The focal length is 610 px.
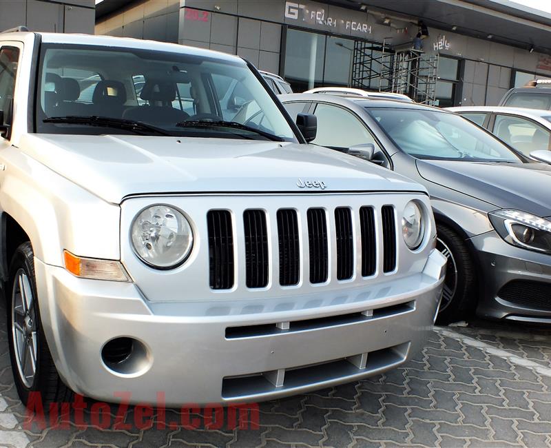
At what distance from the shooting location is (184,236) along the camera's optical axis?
236cm

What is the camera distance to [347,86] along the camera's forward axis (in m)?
25.9

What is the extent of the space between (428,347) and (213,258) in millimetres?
2267

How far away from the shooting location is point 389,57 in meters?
26.7

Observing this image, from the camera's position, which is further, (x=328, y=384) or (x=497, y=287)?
(x=497, y=287)

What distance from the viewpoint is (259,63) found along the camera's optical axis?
22984 mm

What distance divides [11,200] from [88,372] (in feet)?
3.39

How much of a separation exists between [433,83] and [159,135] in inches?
1013

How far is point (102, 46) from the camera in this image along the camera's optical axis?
12.4 feet

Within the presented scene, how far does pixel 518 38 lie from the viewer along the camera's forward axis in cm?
3075

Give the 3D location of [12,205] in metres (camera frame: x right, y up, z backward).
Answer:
(-1.21, 0.08, -2.81)

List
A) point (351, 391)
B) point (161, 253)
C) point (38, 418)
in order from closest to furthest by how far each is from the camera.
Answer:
1. point (161, 253)
2. point (38, 418)
3. point (351, 391)

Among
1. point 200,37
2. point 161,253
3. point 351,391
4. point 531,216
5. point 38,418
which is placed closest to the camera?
point 161,253

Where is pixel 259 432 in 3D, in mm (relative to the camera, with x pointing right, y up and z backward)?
(-76, -982, -2877)

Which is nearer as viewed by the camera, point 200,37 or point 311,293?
point 311,293

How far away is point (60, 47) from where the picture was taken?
363 centimetres

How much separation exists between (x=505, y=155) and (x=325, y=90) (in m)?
4.56

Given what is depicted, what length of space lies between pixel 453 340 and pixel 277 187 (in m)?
2.32

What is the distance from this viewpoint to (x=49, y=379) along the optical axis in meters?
2.59

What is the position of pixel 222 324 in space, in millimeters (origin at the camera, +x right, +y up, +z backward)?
(-198, -374, -2262)

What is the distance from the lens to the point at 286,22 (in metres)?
23.5

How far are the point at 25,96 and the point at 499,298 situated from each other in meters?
3.25

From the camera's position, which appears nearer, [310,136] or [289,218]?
[289,218]
